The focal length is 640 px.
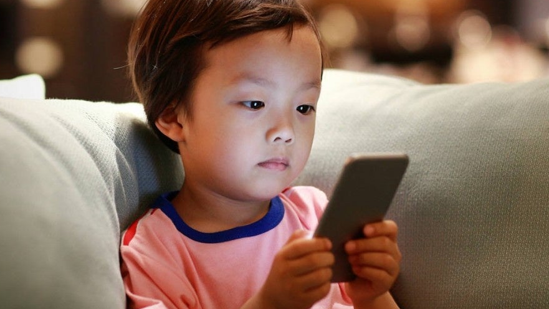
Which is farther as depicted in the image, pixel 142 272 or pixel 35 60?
pixel 35 60

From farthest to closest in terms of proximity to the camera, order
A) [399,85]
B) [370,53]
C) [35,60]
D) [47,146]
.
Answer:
[370,53]
[35,60]
[399,85]
[47,146]

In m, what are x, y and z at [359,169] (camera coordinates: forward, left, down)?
(0.72, -0.09, 0.02)

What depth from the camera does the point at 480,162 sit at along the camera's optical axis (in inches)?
39.1

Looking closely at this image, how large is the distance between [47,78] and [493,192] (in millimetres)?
3784

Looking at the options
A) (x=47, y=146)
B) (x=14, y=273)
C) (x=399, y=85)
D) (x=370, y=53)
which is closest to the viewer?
(x=14, y=273)

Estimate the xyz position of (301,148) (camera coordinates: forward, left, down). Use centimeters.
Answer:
(95, -4, -1)

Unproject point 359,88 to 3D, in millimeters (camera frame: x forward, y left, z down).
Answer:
(1264, -168, -131)

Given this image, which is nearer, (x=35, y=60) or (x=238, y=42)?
(x=238, y=42)

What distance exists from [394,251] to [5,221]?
0.46 metres

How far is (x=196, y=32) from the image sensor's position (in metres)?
0.94

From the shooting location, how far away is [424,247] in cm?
99

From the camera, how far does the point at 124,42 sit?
442 cm

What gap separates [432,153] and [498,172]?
0.11 metres

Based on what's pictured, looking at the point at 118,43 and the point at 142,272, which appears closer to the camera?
the point at 142,272

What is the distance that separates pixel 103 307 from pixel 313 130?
0.42m

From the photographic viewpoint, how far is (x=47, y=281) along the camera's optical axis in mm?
650

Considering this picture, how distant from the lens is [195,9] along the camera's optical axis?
3.15 feet

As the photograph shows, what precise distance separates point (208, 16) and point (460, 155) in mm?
447

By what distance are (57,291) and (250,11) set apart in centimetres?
48

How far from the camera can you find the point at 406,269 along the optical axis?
3.30 feet

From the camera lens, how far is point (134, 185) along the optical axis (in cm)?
100

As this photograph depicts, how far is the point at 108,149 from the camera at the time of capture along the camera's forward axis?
931mm
